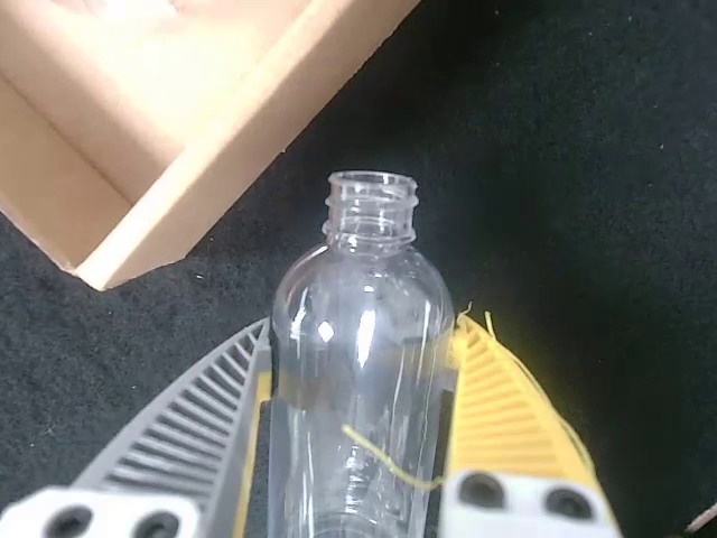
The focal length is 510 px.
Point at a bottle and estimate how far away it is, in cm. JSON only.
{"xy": [362, 314], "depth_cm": 11.2}
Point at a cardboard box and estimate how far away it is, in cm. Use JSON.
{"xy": [138, 129], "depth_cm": 17.4}
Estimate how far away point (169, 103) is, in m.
0.172
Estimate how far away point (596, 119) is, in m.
0.157
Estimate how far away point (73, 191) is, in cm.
15.5
